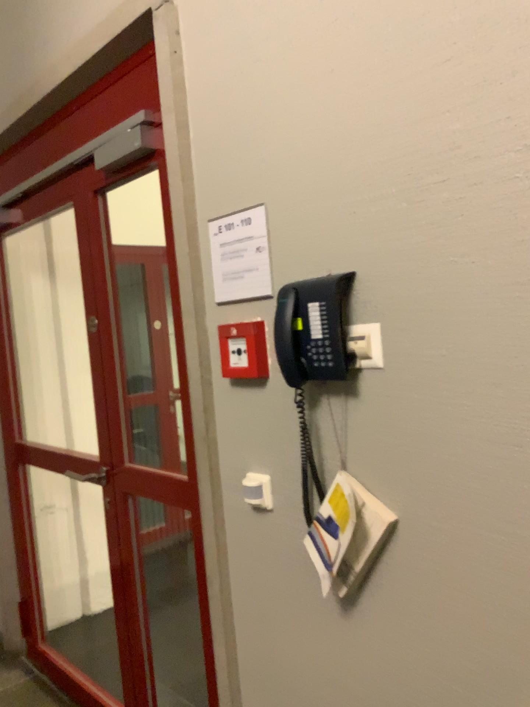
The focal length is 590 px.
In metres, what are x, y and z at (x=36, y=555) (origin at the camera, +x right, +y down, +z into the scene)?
(-1.16, 1.06, 3.01)

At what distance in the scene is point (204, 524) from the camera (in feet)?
5.63

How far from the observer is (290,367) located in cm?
124

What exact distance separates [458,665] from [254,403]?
0.69 metres

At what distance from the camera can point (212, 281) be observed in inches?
58.8

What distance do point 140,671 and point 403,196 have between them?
1.90 meters

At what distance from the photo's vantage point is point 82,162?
210cm

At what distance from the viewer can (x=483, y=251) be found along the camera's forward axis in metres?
0.98

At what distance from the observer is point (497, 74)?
3.07 feet

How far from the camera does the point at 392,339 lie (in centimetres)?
113

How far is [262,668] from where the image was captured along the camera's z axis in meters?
1.50

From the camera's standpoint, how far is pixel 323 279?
1184 millimetres

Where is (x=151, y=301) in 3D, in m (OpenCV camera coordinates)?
(-0.72, -0.29, 3.80)

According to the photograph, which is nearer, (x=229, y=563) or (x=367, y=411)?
(x=367, y=411)

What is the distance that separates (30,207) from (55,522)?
170 centimetres

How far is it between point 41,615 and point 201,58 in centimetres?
275

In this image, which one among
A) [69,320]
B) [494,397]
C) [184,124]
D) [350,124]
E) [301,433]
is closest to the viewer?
[494,397]

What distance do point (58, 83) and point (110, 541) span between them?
1584 mm

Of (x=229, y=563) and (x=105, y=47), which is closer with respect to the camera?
(x=229, y=563)

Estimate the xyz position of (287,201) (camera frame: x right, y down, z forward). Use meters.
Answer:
(0.05, -0.32, 1.30)

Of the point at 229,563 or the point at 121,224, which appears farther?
the point at 121,224

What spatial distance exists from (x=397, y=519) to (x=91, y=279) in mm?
1380

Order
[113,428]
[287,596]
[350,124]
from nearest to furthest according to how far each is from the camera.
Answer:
[350,124]
[287,596]
[113,428]
